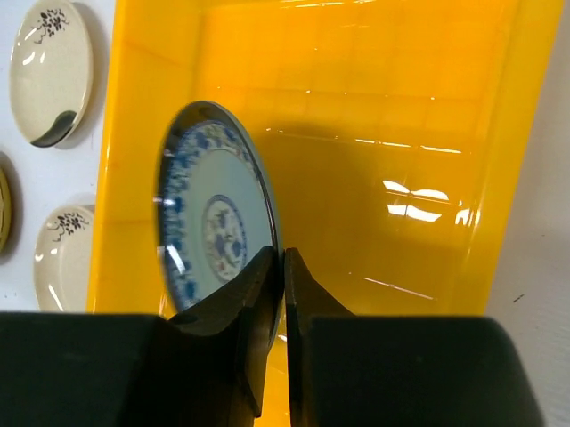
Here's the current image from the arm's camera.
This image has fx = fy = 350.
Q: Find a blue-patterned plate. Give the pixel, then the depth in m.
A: (215, 227), 0.201 m
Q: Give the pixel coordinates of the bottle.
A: Bottle not visible.
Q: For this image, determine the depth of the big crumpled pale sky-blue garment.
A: Can't see any big crumpled pale sky-blue garment.
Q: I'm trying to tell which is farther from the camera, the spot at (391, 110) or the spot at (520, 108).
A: The spot at (391, 110).
